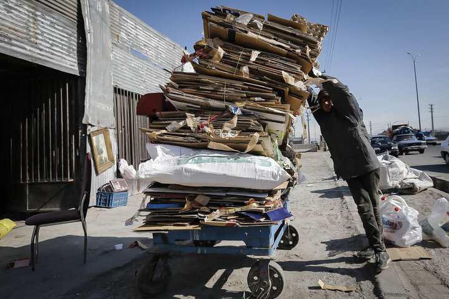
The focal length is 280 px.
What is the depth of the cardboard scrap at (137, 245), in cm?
411.3
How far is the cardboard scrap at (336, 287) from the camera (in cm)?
267.5
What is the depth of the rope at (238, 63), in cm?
288.4
